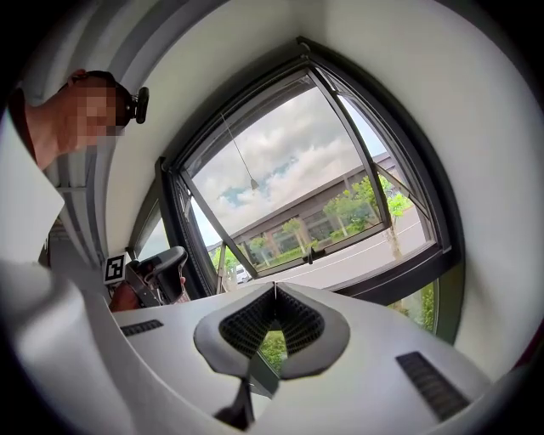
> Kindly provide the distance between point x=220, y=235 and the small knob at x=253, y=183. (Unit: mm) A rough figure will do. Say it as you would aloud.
three hundred forty millimetres
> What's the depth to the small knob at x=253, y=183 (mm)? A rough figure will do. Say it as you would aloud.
five hundred sixty-six millimetres
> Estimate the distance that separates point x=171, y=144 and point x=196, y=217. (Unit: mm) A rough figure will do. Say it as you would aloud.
three hundred ninety-five millimetres
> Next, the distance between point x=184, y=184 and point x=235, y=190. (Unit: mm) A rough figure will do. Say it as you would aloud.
two hundred seventy-seven millimetres
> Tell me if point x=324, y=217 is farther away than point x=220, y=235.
no
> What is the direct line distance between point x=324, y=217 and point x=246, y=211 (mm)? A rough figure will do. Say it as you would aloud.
three hundred seventy-three millimetres
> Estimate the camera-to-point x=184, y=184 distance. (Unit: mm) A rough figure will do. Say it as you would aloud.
five hundred sixty-six millimetres
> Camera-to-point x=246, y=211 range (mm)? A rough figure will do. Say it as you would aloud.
six hundred twenty-six millimetres
